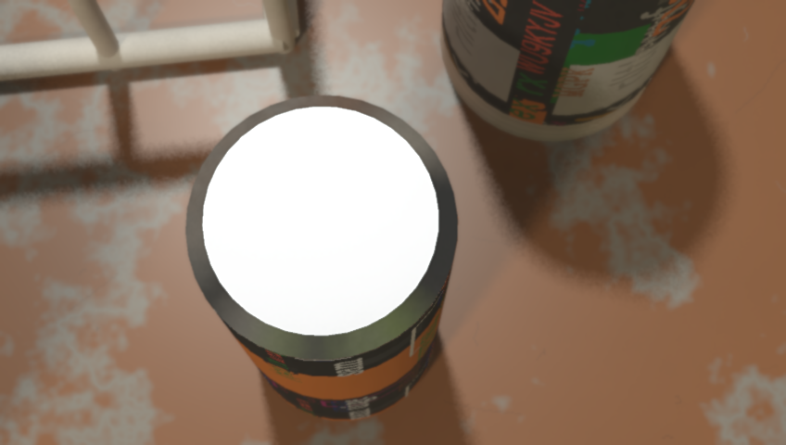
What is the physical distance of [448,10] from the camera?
0.360 m

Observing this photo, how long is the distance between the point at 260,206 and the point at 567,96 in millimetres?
131

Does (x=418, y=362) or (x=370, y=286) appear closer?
(x=370, y=286)

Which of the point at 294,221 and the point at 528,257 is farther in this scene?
the point at 528,257

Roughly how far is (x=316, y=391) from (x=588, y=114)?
0.124 m

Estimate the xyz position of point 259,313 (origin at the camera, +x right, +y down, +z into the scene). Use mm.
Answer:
(-25, 17, 243)

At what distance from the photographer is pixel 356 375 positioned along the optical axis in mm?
273

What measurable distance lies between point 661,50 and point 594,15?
5.3cm

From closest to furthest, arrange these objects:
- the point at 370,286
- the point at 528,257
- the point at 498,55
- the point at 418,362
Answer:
the point at 370,286
the point at 418,362
the point at 498,55
the point at 528,257

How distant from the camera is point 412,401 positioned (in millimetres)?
372

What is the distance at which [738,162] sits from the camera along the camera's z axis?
39.0 centimetres

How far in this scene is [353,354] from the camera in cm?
24.5

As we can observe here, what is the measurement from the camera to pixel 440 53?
1.306 feet

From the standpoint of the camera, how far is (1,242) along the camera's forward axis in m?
0.383

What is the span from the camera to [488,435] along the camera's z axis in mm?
370

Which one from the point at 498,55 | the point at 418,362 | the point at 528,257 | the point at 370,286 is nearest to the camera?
the point at 370,286

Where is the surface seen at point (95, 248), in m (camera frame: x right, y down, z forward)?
(-0.088, 0.008, 0.383)

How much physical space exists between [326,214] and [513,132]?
153 mm

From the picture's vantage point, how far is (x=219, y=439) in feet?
1.213

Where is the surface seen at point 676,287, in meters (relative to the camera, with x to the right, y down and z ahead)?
(0.083, 0.019, 0.381)

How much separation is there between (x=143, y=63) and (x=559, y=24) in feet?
0.463

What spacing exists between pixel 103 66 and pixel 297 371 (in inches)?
6.29
